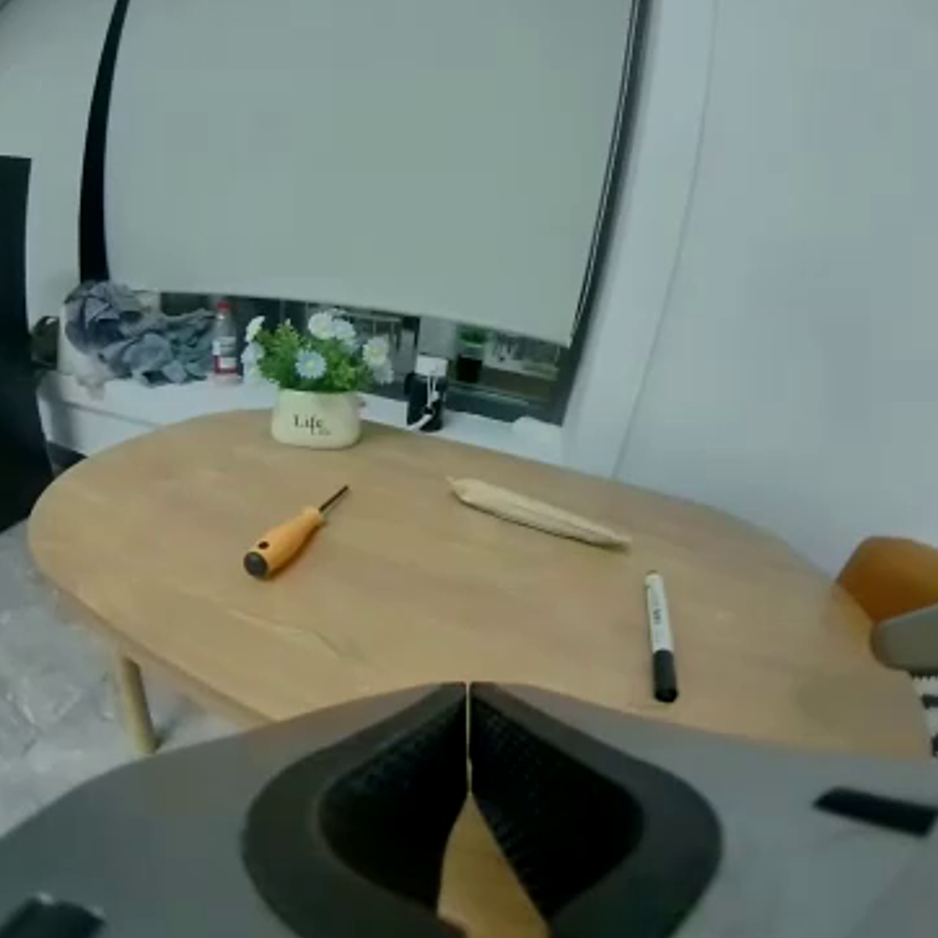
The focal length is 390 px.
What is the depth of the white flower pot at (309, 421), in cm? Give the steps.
True span ≈ 12.1 cm
Edges: (272, 418), (360, 422)
Apparent span = √((360 - 272)² + (422 - 418)²) = 88 px
Distance = focal length · true span / apparent span = 390 · 12.1 / 88 = 53.6 cm
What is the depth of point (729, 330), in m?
0.569
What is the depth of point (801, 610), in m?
0.343
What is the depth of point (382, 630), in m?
0.259
